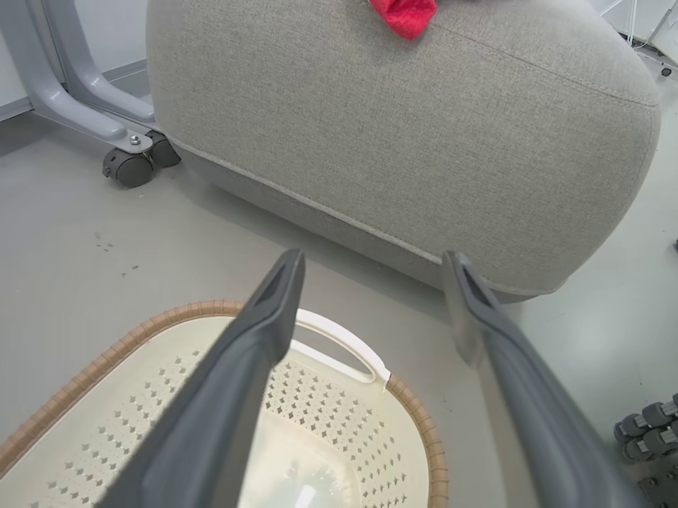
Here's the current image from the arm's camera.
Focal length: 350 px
Prompt: Compute the depth of the surface at (508,136) in camera coordinates. Use inches. Digits only.
Response: 11.0

Prompt: Estimate the real-world distance between the surface at (147,108) and the surface at (508,136). Use inches. Digits only.
Response: 21.5

Prompt: In this picture, how far from the camera is the surface at (558,481) in inches? Digits only.
Response: 2.0

Prompt: how far away is the surface at (228,152) from the camera in this shot
Use inches. Digits only.
Response: 16.3

Prompt: Camera distance of the surface at (592,41) in inches? Digits only.
Response: 10.7

Prompt: Estimate depth: the surface at (147,108). Use inches. Digits only.
Response: 22.1

